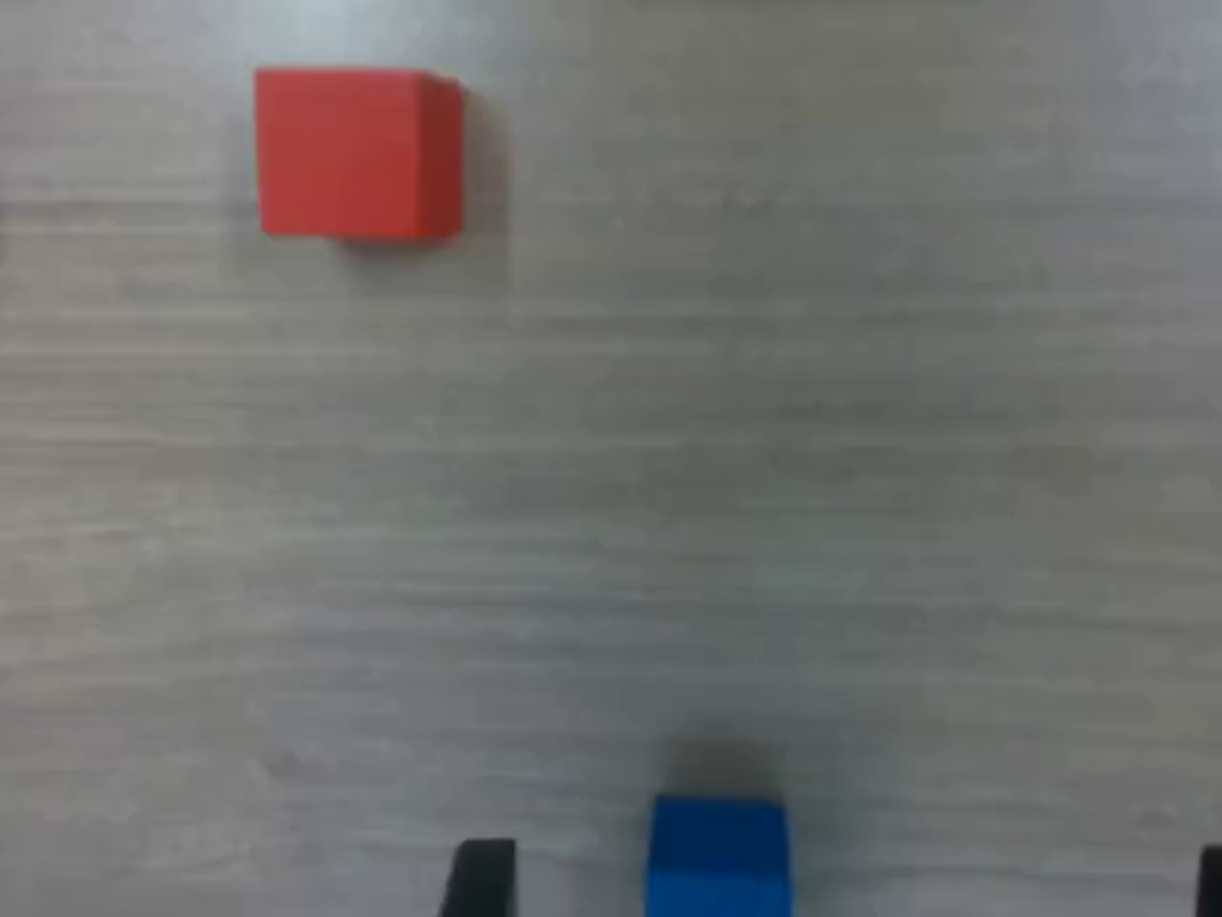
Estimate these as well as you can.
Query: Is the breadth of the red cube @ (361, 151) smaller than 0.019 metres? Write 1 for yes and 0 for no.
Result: 0
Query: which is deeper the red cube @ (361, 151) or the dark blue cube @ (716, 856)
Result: The dark blue cube
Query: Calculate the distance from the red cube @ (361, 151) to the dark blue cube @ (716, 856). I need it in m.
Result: About 0.132 metres
